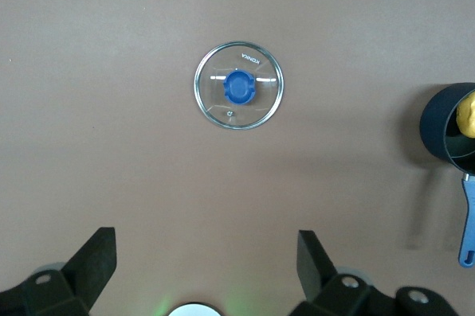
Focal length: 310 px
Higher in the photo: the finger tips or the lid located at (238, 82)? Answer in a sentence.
The lid located at (238, 82) is higher in the photo.
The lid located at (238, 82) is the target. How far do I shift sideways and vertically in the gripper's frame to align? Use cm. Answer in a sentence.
It's 3.1 cm right and 11.5 cm up in the gripper's frame.
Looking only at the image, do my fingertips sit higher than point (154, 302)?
Yes.
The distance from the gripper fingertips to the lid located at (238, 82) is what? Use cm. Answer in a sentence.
From the end effector fingertips to the lid located at (238, 82) it is 41.5 cm.
